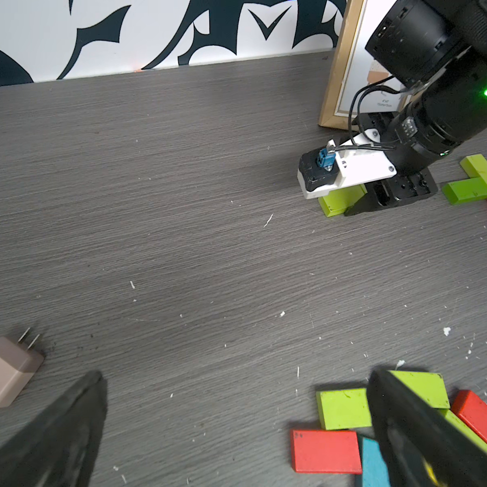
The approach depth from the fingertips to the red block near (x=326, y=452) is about 7.2 cm.
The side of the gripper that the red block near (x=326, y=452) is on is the right.
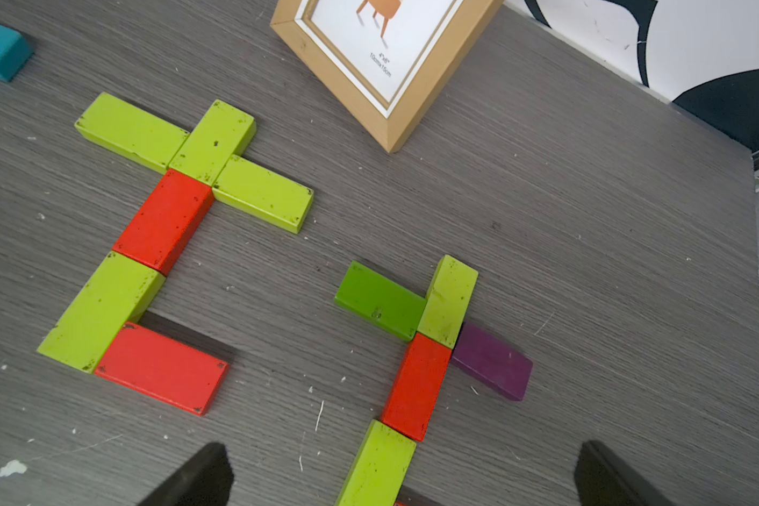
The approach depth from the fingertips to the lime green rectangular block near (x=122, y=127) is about 18.5 cm.
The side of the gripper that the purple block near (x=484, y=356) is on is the right.
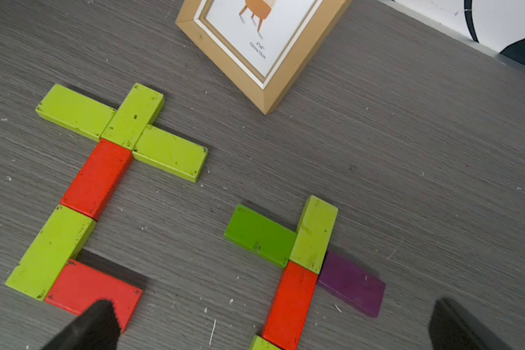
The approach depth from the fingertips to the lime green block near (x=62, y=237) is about 12.6 cm.
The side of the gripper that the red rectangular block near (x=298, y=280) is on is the right.
